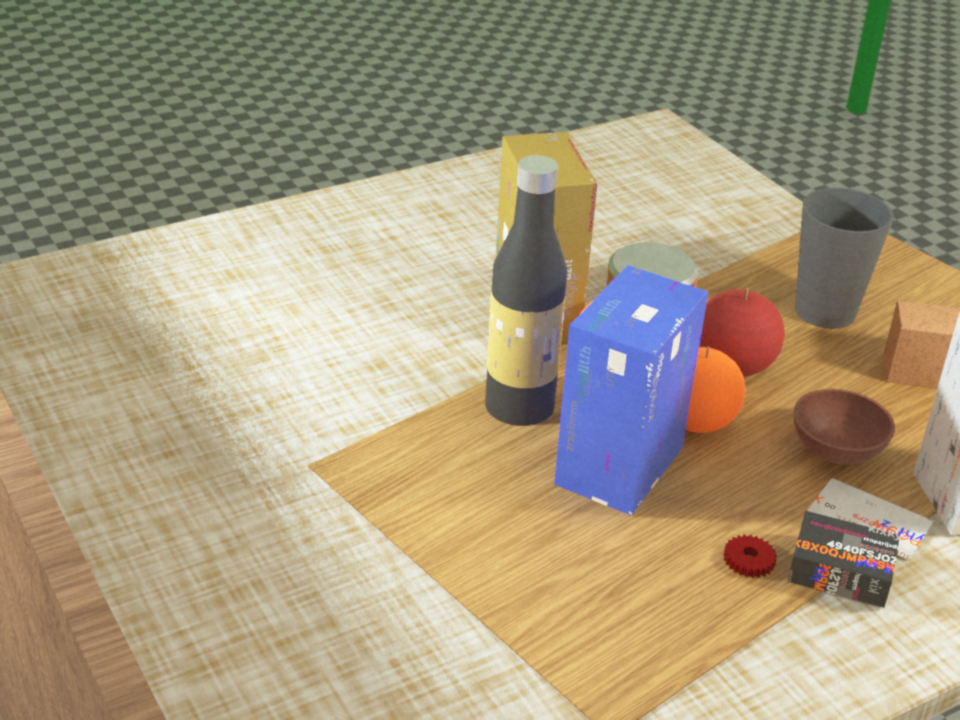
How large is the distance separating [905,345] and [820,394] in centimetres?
10.3

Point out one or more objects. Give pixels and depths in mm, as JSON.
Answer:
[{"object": "bowl", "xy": [842, 425], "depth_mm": 1221}, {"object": "bottle", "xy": [527, 304], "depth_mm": 1140}]

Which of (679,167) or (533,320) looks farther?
(679,167)

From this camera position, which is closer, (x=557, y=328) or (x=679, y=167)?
(x=557, y=328)

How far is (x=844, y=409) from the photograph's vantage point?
4.011 ft

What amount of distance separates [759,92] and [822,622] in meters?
2.841

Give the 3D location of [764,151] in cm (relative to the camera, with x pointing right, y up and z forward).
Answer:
(67.8, 49.7, 344.3)

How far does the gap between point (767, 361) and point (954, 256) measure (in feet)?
6.573

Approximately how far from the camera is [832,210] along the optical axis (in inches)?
53.10

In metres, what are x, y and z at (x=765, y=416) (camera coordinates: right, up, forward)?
(0.245, -0.048, 1.237)

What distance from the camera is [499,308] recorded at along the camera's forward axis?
1155 mm

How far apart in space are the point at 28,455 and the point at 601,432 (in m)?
0.464

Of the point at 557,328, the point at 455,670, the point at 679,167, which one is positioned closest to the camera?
the point at 455,670

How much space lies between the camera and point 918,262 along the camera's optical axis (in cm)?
145.4

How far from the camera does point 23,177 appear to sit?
10.451 ft

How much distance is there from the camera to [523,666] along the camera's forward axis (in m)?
0.999

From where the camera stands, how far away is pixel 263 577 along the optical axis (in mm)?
1058

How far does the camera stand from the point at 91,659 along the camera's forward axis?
663mm
